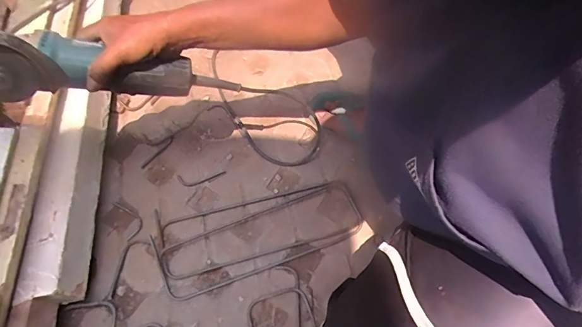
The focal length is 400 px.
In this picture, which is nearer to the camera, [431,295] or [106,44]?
[431,295]

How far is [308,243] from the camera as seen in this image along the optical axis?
2.259ft

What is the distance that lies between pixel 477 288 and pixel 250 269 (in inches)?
16.41

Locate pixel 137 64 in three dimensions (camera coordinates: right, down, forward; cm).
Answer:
(-19.6, -12.6, 51.0)

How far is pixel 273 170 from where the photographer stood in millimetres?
760

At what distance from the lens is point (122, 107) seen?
80.9 cm

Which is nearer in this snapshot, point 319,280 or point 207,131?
point 319,280

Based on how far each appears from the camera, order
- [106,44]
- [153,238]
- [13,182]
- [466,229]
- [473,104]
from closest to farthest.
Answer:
1. [473,104]
2. [466,229]
3. [106,44]
4. [13,182]
5. [153,238]

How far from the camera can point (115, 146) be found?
77.0 cm

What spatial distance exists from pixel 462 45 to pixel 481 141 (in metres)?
0.058

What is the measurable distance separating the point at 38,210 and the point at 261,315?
0.385m

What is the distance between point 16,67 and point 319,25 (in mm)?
355

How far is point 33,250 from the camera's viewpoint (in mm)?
602

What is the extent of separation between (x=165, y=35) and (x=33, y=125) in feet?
1.086

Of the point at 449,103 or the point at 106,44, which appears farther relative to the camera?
the point at 106,44

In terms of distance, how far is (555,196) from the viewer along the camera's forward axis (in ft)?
0.717

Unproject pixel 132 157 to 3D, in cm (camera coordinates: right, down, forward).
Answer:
(-30.5, -1.2, 77.2)

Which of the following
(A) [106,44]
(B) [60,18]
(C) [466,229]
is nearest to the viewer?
(C) [466,229]

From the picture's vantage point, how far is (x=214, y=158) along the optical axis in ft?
2.529

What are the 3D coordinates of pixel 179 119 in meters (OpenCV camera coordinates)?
(-0.224, -0.088, 0.804)

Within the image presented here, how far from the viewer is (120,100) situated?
2.623ft

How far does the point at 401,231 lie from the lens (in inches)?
16.76

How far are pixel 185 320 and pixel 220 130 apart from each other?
35.9cm
